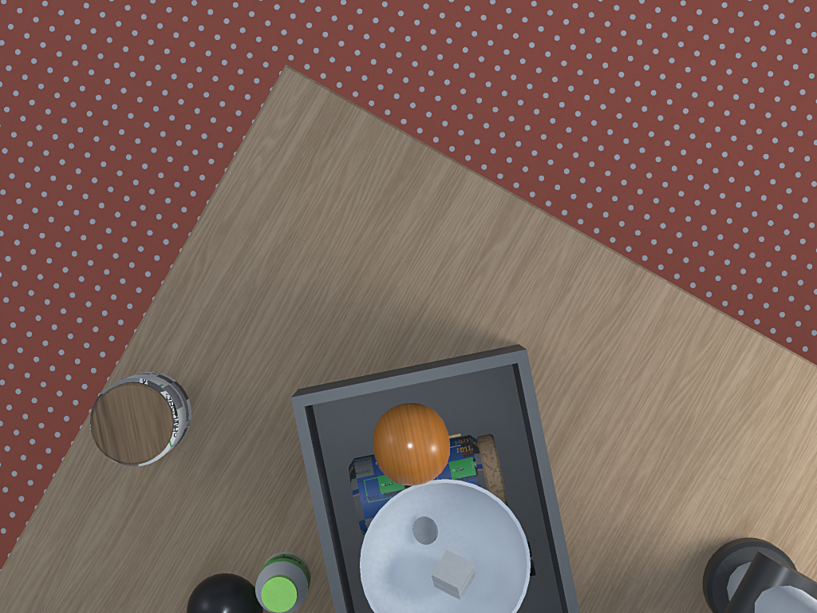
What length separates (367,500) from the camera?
1.791m

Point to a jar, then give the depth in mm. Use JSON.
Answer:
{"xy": [140, 418], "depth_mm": 1732}

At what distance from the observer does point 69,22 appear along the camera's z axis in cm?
269.4

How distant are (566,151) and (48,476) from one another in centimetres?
78.8

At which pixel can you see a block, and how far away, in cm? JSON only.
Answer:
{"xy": [453, 575], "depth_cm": 176.1}

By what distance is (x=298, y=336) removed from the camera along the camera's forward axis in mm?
1862

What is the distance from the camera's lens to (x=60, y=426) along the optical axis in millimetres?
2704

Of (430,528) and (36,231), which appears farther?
(36,231)

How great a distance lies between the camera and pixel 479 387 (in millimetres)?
1860

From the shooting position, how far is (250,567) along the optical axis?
6.123 ft

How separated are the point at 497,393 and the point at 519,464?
67 mm

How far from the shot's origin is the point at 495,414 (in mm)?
1861

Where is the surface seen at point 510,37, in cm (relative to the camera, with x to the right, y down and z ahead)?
(13.1, -34.5, 269.5)

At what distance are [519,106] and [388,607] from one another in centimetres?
106.5

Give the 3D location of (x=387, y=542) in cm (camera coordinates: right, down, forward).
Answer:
(-1.8, 20.1, 178.8)

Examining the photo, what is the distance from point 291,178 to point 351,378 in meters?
0.185

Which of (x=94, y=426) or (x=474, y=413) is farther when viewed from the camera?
(x=474, y=413)

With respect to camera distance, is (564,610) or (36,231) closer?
(564,610)

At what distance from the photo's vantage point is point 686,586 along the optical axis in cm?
186.7
